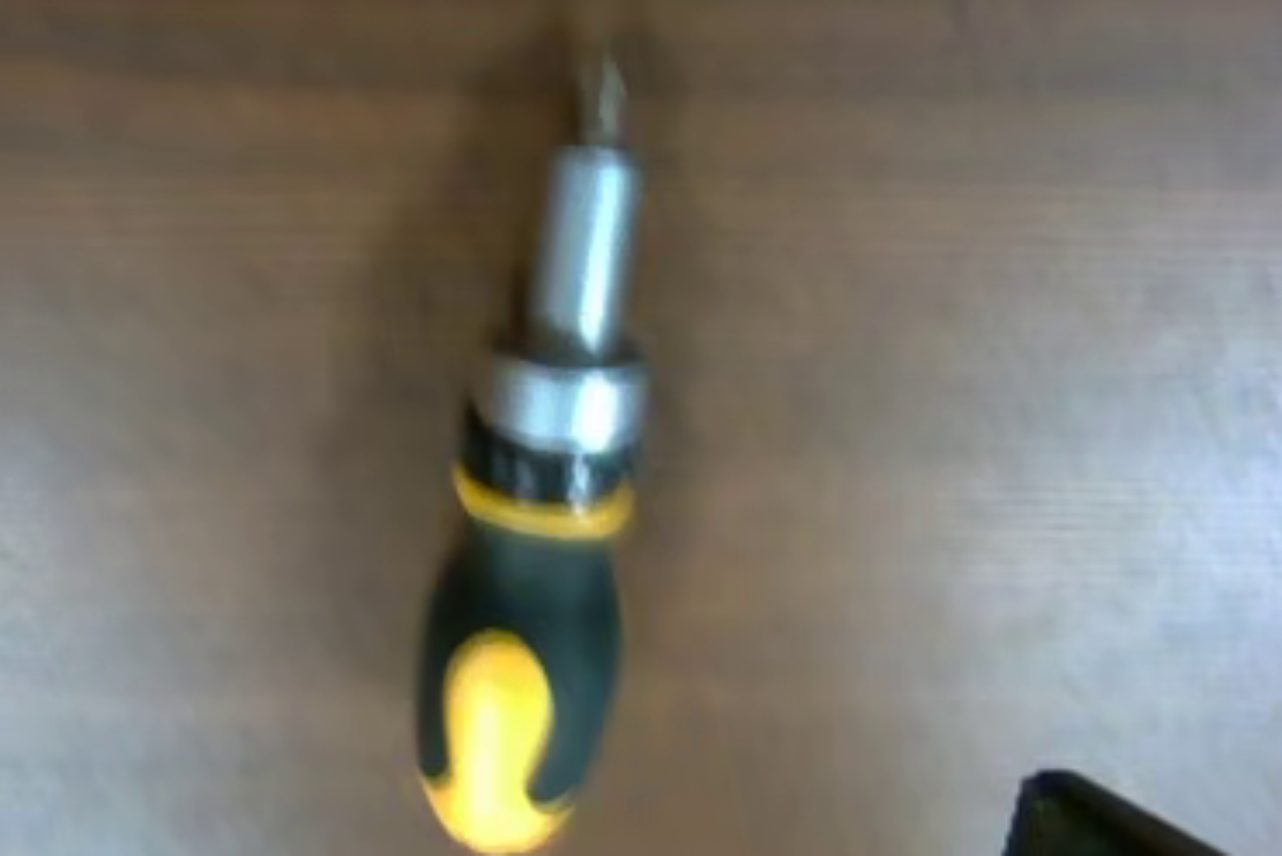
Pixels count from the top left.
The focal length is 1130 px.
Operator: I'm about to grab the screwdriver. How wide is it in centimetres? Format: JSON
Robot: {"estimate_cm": 2.2}
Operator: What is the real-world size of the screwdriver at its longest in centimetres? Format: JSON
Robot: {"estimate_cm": 11.6}
